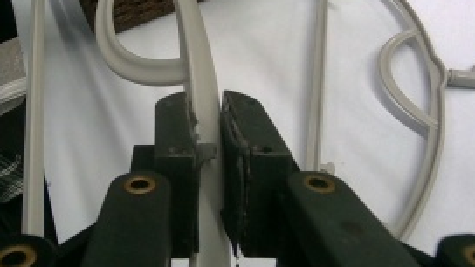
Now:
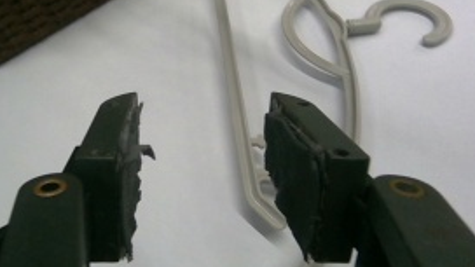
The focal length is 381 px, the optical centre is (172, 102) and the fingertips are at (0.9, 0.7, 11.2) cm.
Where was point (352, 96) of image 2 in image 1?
[434, 148]
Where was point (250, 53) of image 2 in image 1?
[339, 80]
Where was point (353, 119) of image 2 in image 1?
[429, 170]
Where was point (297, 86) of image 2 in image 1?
[381, 125]
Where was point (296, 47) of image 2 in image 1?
[387, 85]
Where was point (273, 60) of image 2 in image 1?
[361, 92]
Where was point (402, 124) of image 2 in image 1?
out of view
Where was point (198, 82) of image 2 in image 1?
[281, 97]
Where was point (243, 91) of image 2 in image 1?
[324, 116]
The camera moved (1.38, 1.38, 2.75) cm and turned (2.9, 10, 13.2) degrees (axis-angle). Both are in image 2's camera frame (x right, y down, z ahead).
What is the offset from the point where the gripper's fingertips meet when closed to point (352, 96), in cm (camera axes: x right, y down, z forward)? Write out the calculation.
Same point in image 1: (434, 148)
Lens distortion: small
Corrected for the turn = (434, 148) rotated by (-2.9, -10, -13.2) degrees = (352, 114)
Parallax in y = 114 − 96 = 18 px
Pixels from centre = 114 − 102 = 12 px
Depth = (focal length × move down − pixels from centre × move ahead) / parallax = (381 × 1.38 − 12 × 2.75) / 18 = (525.78 − 33) / 18 = 492.78 / 18 = 27.4 cm
Right of the camera = (x − centre x) × depth / focal length = (352 − 172) × 27.4 / 381 = 12.9 cm
Down from the camera = (y − centre y) × depth / focal length = (96 − 102) × 27.4 / 381 = -0.4 cm
From the fingertips = (right, down, depth) − fingertips = (12.9, -0.4, 27.4) − (0.9, 0.7, 11.2) = (12.0, -1.1, 16.2) cm
Between the fingers? no
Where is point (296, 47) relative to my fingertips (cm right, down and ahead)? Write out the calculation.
Same point in image 1: (387, 85)
Lens distortion: small
Corrected for the turn = (387, 85) rotated by (-2.9, -10, -13.2) degrees = (300, 67)
Parallax in y = 67 − 47 = 20 px
Pixels from centre = 67 − 102 = -35 px
Depth = (focal length × move down − pixels from centre × move ahead) / parallax = (381 × 1.38 − (-35) × 2.75) / 20 = (525.78 − (-96.25)) / 20 = 622.03 / 20 = 31.1 cm
Right of the camera = (x − centre x) × depth / focal length = (296 − 172) × 31.1 / 381 = 10.1 cm
Down from the camera = (y − centre y) × depth / focal length = (47 − 102) × 31.1 / 381 = -4.5 cm
From the fingertips = (right, down, depth) − fingertips = (10.1, -4.5, 31.1) − (0.9, 0.7, 11.2) = (9.2, -5.2, 19.9) cm
Between the fingers? no
